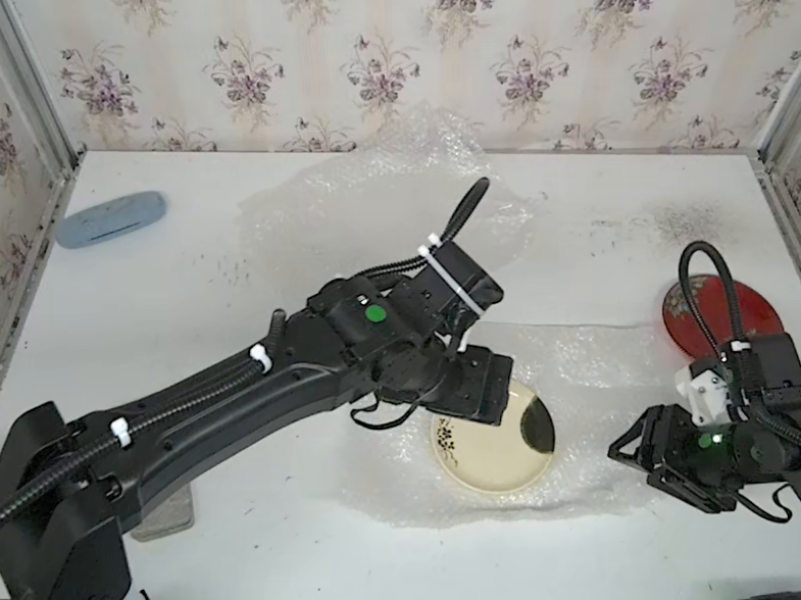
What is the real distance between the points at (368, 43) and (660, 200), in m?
0.515
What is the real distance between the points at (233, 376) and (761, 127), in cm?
107.2
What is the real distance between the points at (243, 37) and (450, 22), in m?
0.307
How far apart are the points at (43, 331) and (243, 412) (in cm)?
69.9
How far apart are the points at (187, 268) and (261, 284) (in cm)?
11.6
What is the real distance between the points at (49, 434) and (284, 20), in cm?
76.8
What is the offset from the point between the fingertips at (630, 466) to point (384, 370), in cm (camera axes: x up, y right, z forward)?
15.6, -26.0, -26.7
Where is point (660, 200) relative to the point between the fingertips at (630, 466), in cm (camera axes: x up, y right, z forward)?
30.1, 16.0, 36.4
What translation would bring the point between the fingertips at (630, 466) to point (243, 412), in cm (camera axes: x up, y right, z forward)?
14.2, -34.9, -33.3
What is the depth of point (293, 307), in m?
1.027
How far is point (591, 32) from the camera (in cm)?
111.4
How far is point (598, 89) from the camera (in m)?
1.185
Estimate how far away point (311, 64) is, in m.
1.135
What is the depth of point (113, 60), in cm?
112.3
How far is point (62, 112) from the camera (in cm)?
117.4
